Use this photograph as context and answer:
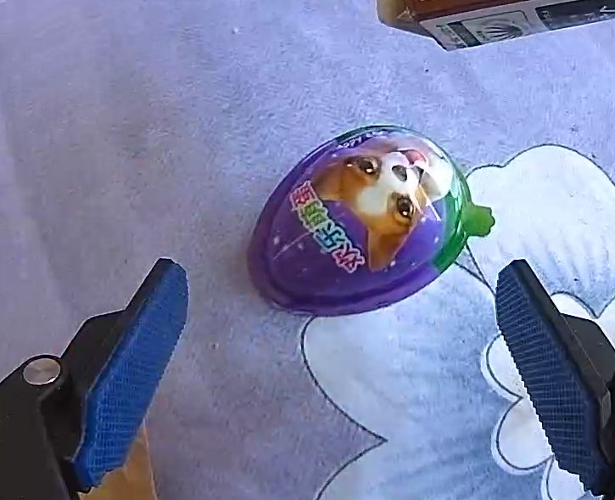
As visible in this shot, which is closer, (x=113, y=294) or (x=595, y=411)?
(x=595, y=411)

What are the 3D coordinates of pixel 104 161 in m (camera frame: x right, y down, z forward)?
(-0.068, -0.027, 0.164)

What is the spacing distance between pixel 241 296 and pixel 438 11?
9.5 centimetres

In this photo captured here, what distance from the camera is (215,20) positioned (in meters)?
0.180

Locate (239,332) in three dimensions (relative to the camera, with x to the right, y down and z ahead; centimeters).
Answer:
(-1.9, 2.4, 14.9)

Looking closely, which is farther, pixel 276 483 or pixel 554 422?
pixel 276 483

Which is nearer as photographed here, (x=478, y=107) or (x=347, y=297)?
(x=347, y=297)

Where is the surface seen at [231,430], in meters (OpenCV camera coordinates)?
(-0.022, 0.052, 0.141)

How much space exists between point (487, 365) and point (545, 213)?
2.10 inches

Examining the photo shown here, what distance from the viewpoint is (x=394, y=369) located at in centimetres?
14.6

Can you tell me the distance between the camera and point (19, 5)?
0.605 ft

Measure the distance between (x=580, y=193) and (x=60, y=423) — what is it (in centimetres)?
16.3

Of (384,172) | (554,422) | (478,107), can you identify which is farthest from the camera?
(478,107)

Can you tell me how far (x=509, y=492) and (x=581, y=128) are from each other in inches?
4.97

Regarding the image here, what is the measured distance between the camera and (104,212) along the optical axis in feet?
0.523

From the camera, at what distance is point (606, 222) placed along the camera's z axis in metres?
0.156

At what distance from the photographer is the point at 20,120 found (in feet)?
0.554

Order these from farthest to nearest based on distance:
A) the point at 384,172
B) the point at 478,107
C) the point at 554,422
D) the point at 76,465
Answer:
the point at 478,107
the point at 384,172
the point at 554,422
the point at 76,465

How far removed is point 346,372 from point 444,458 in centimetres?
3.9

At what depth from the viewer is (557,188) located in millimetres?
160

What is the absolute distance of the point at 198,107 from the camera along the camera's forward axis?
170 millimetres

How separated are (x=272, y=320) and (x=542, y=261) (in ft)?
0.278

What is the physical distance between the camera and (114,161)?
164 millimetres
